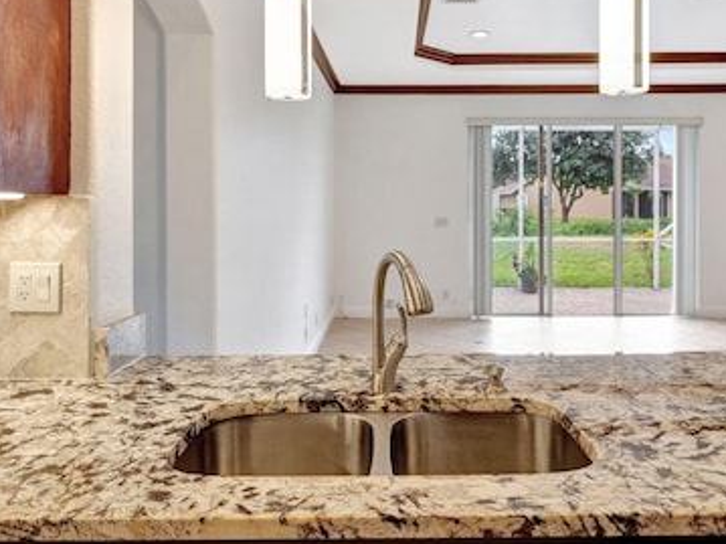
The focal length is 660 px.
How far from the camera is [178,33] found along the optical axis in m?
2.44

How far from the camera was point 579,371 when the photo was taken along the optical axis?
1.64 m

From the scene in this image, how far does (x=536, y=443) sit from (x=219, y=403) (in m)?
0.67

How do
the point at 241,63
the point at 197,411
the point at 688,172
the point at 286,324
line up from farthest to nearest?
1. the point at 688,172
2. the point at 286,324
3. the point at 241,63
4. the point at 197,411

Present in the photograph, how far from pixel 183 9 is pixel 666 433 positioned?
2.04 m

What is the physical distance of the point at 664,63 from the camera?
6036 millimetres

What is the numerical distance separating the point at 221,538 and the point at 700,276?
24.4ft

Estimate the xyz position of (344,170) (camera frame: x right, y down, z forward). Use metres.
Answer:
(-0.20, -1.15, 7.34)

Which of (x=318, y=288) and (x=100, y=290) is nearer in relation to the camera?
(x=100, y=290)

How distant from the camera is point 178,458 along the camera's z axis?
48.1 inches

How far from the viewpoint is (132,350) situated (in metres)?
1.75

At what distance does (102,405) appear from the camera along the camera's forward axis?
139 cm

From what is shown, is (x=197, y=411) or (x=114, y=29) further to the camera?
(x=114, y=29)

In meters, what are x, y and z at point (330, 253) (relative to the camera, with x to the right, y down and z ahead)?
(-0.34, -0.21, 7.01)

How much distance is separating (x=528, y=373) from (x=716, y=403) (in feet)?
1.37

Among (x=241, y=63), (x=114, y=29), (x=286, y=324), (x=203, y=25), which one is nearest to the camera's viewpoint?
(x=114, y=29)

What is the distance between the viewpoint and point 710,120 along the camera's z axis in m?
7.08

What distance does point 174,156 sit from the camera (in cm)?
248

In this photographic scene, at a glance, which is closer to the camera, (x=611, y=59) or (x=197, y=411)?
(x=197, y=411)

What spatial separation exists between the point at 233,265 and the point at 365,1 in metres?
2.19

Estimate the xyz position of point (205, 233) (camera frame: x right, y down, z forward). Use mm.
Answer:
(-596, -151, 2496)

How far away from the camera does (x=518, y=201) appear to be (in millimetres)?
7328

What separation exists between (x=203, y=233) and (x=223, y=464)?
1261 mm
